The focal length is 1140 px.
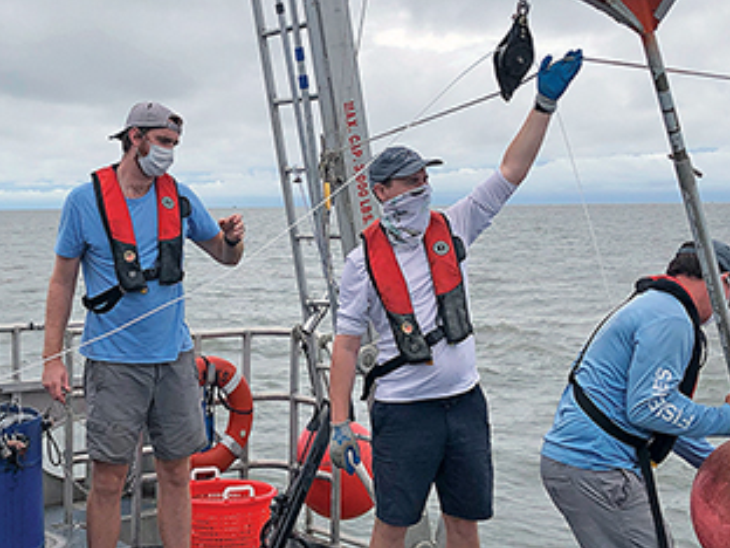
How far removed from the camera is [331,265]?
523cm

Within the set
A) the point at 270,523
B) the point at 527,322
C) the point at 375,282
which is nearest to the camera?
the point at 375,282

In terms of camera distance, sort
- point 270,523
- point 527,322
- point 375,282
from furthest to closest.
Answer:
point 527,322
point 270,523
point 375,282

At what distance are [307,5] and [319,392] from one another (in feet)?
5.76

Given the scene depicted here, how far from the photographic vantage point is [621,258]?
51409mm

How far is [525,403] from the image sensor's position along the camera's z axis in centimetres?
1718

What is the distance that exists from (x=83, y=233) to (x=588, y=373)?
1.97m

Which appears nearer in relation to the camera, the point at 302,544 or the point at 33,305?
the point at 302,544

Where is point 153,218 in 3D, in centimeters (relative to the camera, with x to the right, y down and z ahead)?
(-84, -22, 447)

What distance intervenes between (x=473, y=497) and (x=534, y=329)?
68.0 feet

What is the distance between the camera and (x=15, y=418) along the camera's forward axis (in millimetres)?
4510

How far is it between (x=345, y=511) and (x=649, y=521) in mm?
2697

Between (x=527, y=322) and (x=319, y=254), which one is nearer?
(x=319, y=254)

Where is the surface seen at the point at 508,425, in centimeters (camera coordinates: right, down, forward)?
(193, 204, 1577)

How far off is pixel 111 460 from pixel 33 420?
1.37 ft

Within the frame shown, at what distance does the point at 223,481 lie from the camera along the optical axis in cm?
566

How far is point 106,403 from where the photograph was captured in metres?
4.37

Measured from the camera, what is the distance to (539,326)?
25.1m

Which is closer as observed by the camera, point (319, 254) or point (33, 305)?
point (319, 254)

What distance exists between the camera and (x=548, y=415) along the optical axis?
16.4 meters

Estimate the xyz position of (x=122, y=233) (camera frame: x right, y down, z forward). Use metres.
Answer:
(-0.94, -0.16, 4.36)

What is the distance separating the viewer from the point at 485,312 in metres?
28.5

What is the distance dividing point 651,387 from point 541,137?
1.03m
